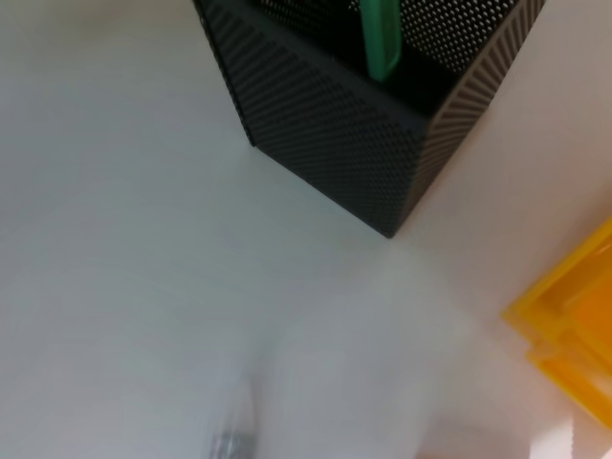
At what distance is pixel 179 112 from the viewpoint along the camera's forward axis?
0.800 feet

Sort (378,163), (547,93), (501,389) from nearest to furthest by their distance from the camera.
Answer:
(378,163) → (501,389) → (547,93)

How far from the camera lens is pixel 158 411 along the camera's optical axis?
213mm

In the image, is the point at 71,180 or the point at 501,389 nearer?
the point at 501,389

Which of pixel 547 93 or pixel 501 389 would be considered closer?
pixel 501 389

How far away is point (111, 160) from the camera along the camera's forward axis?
0.786 ft

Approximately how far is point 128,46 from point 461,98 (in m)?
0.169

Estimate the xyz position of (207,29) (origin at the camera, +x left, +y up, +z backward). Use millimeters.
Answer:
(28, 54, -156)

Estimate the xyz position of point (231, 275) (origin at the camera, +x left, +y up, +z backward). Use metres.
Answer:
(0.031, -0.017, -0.225)

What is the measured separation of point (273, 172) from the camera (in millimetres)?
235

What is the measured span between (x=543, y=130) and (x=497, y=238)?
49 mm

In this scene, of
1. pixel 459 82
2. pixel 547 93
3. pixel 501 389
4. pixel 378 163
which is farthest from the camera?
pixel 547 93

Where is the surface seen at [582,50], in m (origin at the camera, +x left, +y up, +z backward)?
(-0.112, 0.075, -0.242)

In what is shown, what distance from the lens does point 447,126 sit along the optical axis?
5.95 inches

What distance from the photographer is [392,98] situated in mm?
123

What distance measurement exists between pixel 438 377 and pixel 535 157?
95 millimetres

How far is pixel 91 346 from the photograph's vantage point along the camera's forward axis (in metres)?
0.220

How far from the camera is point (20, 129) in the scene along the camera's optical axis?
0.805ft

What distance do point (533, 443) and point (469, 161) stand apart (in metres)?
0.107

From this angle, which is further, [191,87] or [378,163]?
[191,87]

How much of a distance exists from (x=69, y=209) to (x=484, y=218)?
0.165m

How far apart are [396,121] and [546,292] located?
0.060m

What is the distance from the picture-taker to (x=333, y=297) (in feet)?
0.723
